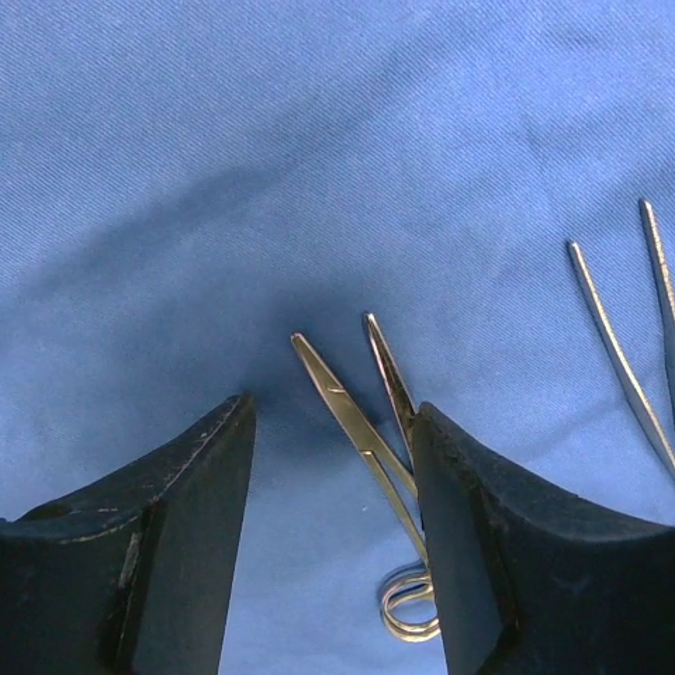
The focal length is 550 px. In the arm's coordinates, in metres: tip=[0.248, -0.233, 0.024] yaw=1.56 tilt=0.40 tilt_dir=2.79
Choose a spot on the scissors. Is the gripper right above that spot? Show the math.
Scissors: at (408, 584)
Spot straight below the gripper: (328, 403)
Gap right in the picture: about 0.028 m
Gap up in the picture: about -0.082 m
Picture right, in the arm's axes = (cos(yaw), sin(yaw)) = (cos(1.56), sin(1.56)) = (0.011, 1.000)
Picture up, in the arm's axes = (-sin(yaw), cos(yaw)) = (-1.000, 0.011)
Move = gap right * picture right + gap up * picture up = 0.028 * (0.011, 1.000) + (-0.082) * (-1.000, 0.011) = (0.082, 0.027) m
Target = tip + move = (0.248, -0.233) + (0.082, 0.027) = (0.330, -0.206) m
Distance to move = sqrt(0.082^2 + 0.027^2) = 0.086 m
Lined up (within 0.02 m)? 0.086 >= 0.02, so no
